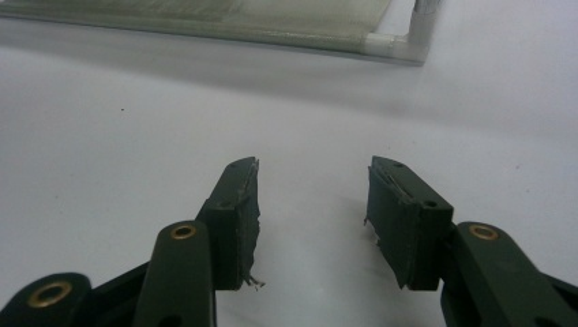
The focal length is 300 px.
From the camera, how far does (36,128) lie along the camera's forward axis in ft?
0.64

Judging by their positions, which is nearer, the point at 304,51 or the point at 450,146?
the point at 450,146

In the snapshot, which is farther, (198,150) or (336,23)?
(336,23)

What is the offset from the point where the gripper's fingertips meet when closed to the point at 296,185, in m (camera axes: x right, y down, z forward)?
(-0.005, 0.004, 0.024)

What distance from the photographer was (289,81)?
176mm

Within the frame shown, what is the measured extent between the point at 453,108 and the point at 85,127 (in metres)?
0.21

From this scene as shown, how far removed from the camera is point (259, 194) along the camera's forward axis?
0.14m

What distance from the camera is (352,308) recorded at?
4.11 inches

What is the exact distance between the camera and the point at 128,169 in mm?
160

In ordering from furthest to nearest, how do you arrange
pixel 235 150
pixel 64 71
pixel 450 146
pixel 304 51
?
pixel 64 71
pixel 304 51
pixel 235 150
pixel 450 146

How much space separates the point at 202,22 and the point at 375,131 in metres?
0.16

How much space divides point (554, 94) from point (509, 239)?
0.392ft

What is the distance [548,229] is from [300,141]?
0.10 metres

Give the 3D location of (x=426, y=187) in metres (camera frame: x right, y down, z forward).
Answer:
(0.036, 0.006, 0.077)

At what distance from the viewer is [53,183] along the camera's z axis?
16.4 centimetres

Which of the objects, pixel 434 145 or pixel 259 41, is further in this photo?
pixel 259 41

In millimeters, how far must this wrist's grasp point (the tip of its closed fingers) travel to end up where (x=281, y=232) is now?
28

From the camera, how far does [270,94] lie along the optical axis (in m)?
0.17

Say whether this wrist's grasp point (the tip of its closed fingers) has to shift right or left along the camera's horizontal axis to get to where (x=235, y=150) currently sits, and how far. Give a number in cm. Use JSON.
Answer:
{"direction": "left", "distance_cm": 3.7}

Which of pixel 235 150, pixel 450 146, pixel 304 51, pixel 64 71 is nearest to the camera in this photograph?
pixel 450 146

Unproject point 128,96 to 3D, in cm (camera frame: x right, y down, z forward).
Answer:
(-10.7, -4.5, 19.7)

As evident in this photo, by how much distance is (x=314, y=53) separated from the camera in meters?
0.19

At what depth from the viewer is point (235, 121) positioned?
0.543 feet

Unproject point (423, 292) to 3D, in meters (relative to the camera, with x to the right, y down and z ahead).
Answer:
(0.047, 0.045, 0.103)

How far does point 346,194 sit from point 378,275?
36 millimetres

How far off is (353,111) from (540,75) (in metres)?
0.09

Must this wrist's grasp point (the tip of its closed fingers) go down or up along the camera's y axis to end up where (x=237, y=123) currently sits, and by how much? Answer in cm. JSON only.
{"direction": "up", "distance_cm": 2.9}
